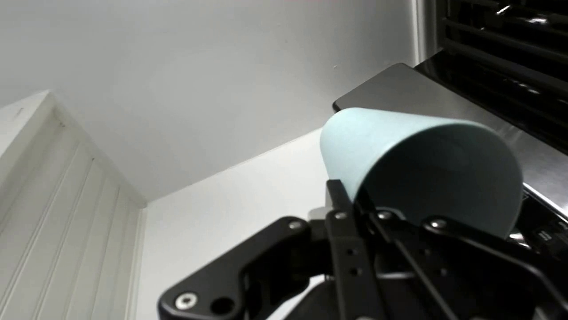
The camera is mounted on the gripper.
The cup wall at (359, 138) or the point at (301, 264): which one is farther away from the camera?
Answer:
the cup wall at (359, 138)
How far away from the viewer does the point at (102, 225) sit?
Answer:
69.5 cm
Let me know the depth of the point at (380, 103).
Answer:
69.0 cm
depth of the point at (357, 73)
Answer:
88.1 cm
